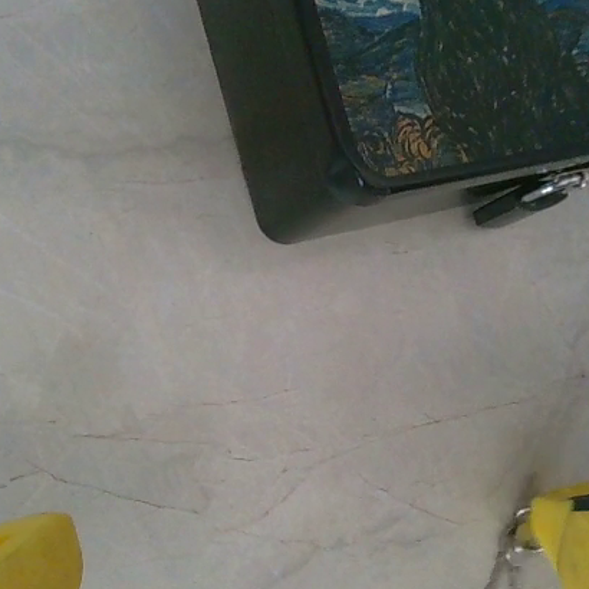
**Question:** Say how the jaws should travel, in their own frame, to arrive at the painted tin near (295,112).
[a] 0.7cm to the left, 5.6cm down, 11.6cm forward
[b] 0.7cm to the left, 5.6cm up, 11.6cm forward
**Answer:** b

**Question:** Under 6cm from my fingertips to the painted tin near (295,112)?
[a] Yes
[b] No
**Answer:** b

